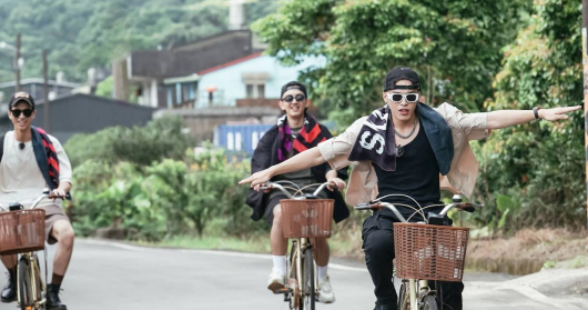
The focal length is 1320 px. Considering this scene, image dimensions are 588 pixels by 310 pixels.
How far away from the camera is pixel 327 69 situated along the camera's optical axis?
3081cm

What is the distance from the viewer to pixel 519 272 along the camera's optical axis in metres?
16.4

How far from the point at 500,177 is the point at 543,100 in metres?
1.90

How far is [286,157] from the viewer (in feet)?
35.9

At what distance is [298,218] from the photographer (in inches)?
401

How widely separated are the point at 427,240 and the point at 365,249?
94 centimetres

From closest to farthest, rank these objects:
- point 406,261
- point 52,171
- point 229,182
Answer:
point 406,261 → point 52,171 → point 229,182

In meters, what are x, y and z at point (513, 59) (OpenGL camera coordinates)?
(3.14, 1.37, -19.02)

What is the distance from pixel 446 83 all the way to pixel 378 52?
5.34 ft

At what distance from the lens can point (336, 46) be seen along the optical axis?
99.0ft

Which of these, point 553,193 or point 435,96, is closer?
point 553,193

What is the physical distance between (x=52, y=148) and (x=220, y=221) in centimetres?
1631

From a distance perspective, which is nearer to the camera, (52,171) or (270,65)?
(52,171)

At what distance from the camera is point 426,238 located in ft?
21.1

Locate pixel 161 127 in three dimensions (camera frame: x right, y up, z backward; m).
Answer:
(-5.37, 1.12, -53.61)

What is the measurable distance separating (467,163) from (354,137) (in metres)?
0.65

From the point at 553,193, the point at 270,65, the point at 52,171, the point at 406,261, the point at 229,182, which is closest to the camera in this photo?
the point at 406,261

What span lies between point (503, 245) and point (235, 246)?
7.59m

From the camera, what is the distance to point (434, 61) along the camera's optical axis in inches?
1194

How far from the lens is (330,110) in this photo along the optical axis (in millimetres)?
60036

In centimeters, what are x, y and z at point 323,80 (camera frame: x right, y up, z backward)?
(68, 171, -3048)

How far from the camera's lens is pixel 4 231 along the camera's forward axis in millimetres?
9783

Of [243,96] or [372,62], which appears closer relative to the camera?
[372,62]
